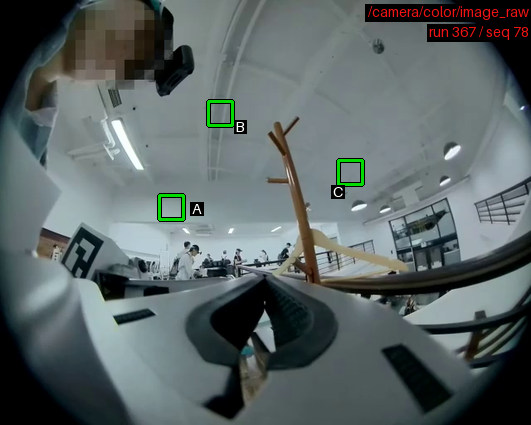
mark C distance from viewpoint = 3.4 m.
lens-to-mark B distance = 1.7 m.
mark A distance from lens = 2.8 m.
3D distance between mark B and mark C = 3.8 m.
